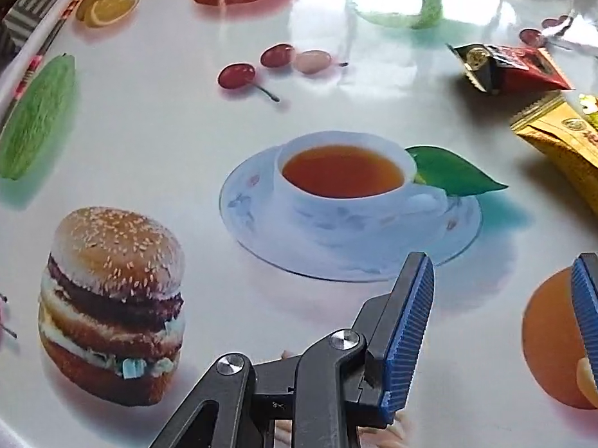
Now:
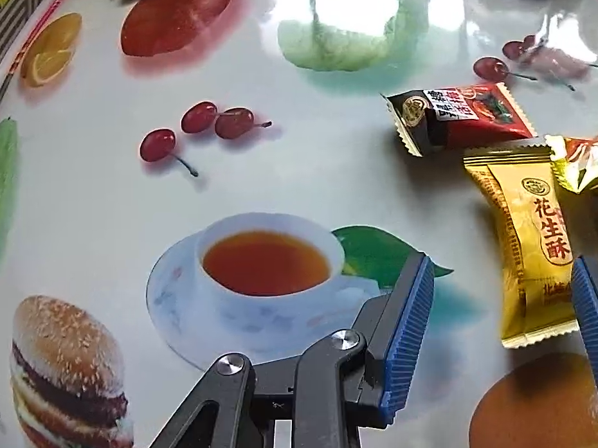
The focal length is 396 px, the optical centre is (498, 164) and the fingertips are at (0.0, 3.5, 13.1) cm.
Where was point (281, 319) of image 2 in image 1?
[356, 218]
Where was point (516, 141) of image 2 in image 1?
[557, 92]
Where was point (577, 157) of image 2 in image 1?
out of view
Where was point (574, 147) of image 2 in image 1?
out of view
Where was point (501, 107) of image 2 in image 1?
[544, 65]
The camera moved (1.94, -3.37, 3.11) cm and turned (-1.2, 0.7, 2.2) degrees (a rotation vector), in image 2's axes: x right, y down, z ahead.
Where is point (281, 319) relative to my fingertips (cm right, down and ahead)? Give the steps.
In image 1: (356, 218)
Lens distortion: too large to triangulate
Depth ≈ 11.6 cm
Right of the camera ≈ -7.6 cm
Down from the camera ≈ 5.4 cm
From the fingertips = (right, down, depth) - fingertips = (-7.6, 5.4, 11.6) - (0.0, 3.5, 13.1) = (-7.6, 1.9, -1.5) cm
Between the fingers? no
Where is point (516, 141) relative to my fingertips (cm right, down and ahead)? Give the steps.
In image 1: (557, 92)
Lens distortion: small
Without the rotation = (557, 92) rotated by (1.2, -0.7, -2.2) degrees = (549, 81)
Shift in y = 81 - 141 = -60 px
Pixels from centre = 81 - 164 = -83 px
Depth = (focal length * move down - pixels from centre * move ahead) / shift = (396 * (-3.37) - (-83) * 3.11) / (-60) = (-1334.52 - (-258.13)) / (-60) = -1076.39 / (-60) = 17.9 cm
Right of the camera = (x - centre x) * depth / focal length = (516 - 498) * 17.9 / 396 = 0.8 cm
Down from the camera = (y - centre y) * depth / focal length = (141 - 164) * 17.9 / 396 = -1.0 cm
From the fingertips = (right, down, depth) - fingertips = (0.8, -1.0, 17.9) - (0.0, 3.5, 13.1) = (0.8, -4.5, 4.8) cm
Between the fingers? no
